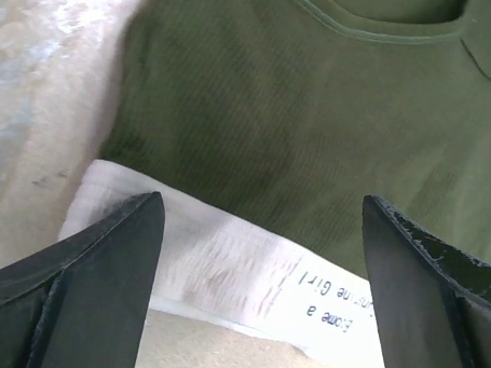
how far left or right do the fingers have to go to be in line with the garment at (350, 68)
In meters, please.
0.034 m to the right.

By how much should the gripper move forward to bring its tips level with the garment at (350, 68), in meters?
About 0.062 m.

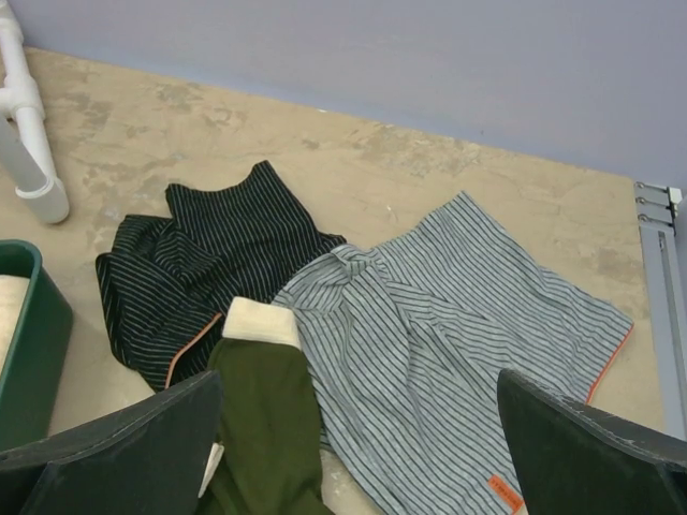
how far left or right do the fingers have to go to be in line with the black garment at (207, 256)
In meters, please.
0.146 m to the left.

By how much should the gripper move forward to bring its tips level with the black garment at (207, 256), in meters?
About 0.252 m.

